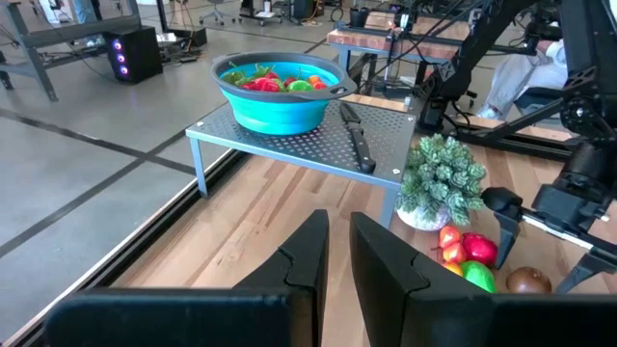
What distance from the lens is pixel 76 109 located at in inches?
108.77

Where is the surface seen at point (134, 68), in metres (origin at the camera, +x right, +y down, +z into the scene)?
(-1.852, -1.129, 3.260)

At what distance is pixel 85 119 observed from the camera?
262.1cm

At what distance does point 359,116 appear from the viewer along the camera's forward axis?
535mm

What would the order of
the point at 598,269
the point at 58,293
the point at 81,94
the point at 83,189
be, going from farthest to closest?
the point at 81,94 → the point at 83,189 → the point at 58,293 → the point at 598,269

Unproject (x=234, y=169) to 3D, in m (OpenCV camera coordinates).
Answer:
(-0.151, -0.014, 0.625)

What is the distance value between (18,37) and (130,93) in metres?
0.899

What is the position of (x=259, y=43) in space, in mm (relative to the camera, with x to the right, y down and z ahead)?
(-746, -1951, 4591)

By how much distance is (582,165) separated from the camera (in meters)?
0.393

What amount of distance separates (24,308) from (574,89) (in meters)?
1.840

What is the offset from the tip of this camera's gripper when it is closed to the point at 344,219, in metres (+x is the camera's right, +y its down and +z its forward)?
(0.047, 0.053, 0.414)

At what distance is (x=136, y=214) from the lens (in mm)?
1719

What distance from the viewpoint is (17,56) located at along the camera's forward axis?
299.2cm

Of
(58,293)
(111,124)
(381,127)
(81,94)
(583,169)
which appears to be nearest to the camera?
(583,169)

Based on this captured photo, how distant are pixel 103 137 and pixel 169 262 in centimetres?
243.7

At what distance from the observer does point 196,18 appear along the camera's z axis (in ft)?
16.244

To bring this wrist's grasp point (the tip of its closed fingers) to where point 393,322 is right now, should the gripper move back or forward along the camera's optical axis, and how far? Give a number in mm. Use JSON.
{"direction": "back", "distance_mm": 44}

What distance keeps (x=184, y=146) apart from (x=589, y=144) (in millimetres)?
2336

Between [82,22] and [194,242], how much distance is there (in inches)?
155.94

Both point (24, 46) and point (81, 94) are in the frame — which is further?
point (81, 94)

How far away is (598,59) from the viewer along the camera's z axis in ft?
1.266

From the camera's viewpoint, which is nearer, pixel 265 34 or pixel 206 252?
pixel 206 252

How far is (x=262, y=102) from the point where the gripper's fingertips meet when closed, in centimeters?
31.7

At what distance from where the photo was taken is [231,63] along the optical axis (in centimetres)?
49.7

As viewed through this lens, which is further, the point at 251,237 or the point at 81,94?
the point at 81,94

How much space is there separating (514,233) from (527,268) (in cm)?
4.8

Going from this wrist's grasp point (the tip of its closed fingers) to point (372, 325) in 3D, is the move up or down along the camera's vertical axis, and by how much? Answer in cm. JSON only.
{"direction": "down", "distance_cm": 2.0}
